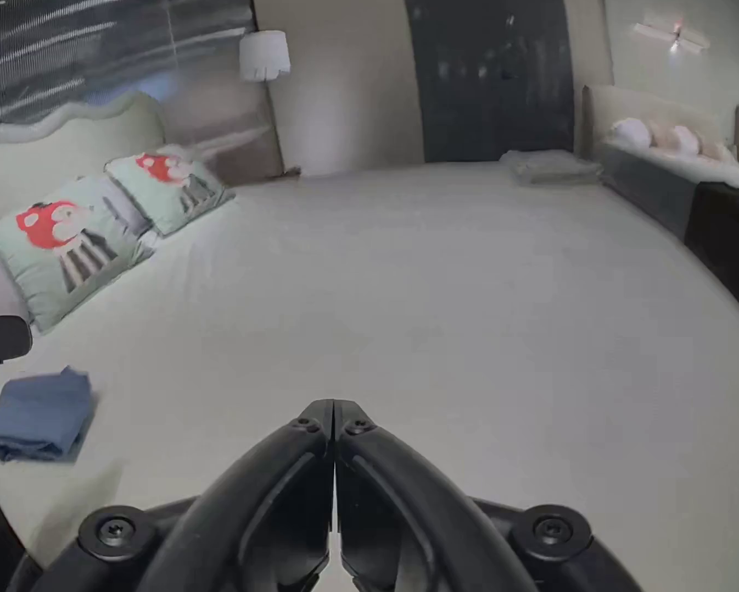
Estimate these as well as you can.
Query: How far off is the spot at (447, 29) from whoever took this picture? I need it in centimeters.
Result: 191.6 cm
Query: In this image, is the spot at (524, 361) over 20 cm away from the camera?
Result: Yep
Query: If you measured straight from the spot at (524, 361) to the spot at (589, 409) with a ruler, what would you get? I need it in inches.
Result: 3.8 in
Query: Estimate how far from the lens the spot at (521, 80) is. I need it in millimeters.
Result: 2058 mm
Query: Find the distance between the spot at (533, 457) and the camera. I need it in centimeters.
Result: 24.1 cm
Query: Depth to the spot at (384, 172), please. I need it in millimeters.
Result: 1146 mm
